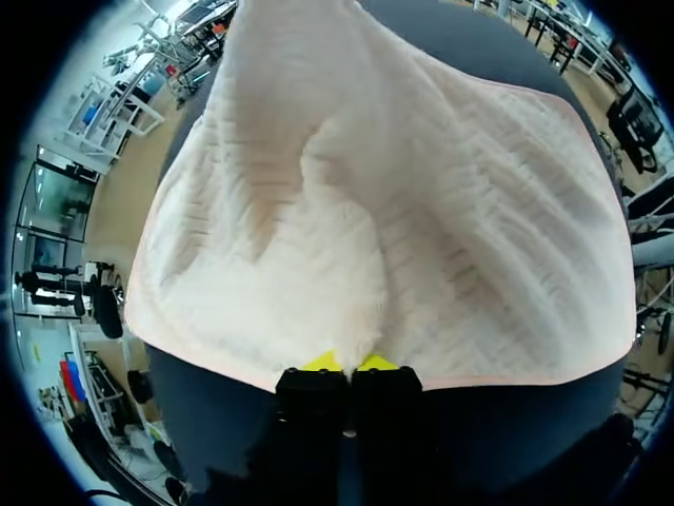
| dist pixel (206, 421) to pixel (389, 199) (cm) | 27.6 |
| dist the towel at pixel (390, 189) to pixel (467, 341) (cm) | 11.4 |
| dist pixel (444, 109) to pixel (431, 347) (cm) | 19.5 |
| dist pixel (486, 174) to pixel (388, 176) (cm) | 8.2 |
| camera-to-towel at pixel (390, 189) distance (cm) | 14.2 |
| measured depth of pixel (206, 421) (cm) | 15.7 |
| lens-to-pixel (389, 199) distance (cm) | 14.2 |
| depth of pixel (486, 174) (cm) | 14.1 |
